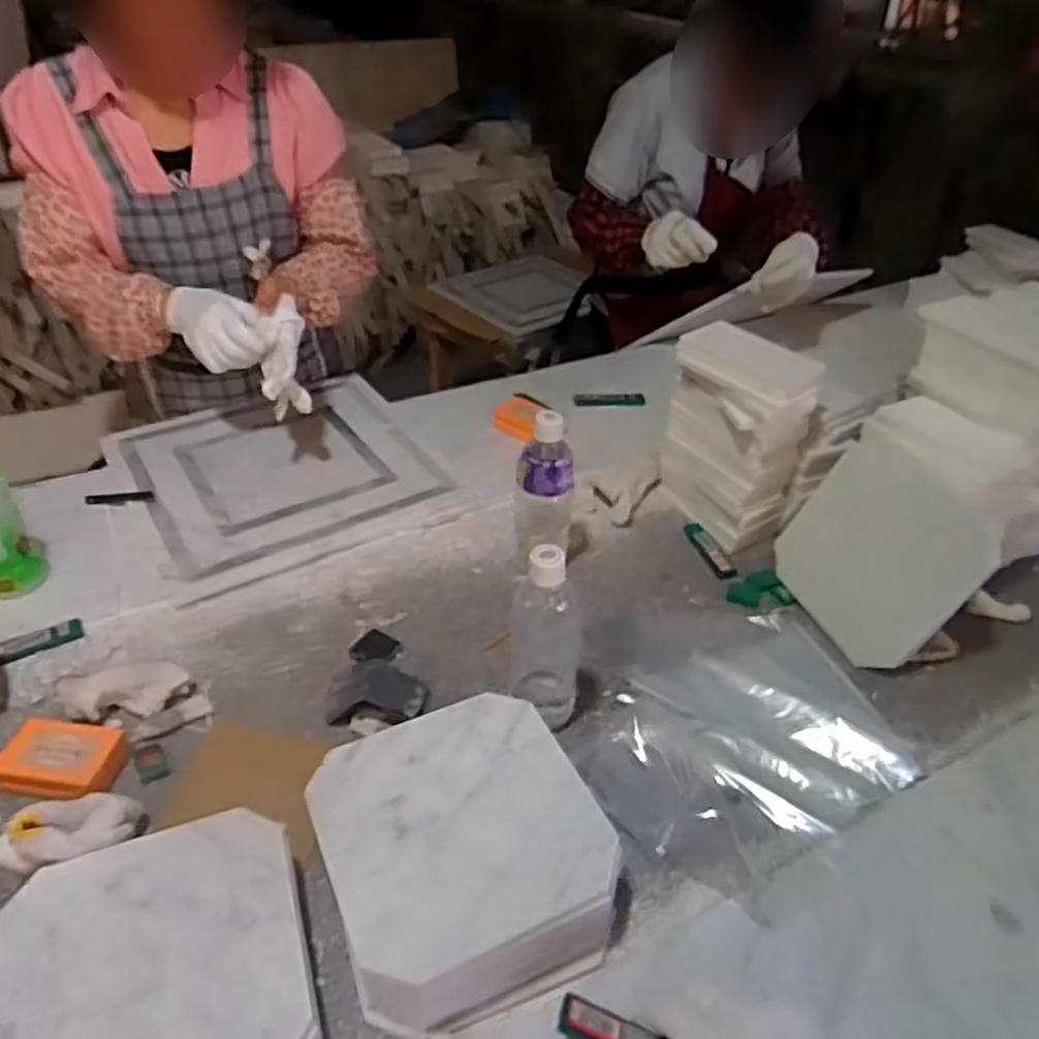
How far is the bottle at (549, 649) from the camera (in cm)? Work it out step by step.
Edge pixels: (556, 544), (551, 730)
True size ≈ 17.0 cm
Apparent size = √((556 − 551)² + (730 − 544)²) = 186 px
Focal length ≈ 770 px
Depth = focal length × true size / apparent size = 770 × 17.0 / 186 = 70.4 cm
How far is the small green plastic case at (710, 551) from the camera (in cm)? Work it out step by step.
Edge pixels: (687, 523), (732, 578)
True size ≈ 8.8 cm
Apparent size = √((732 − 687)² + (578 − 523)²) = 71 px
Depth = focal length × true size / apparent size = 770 × 8.8 / 71 = 95.4 cm
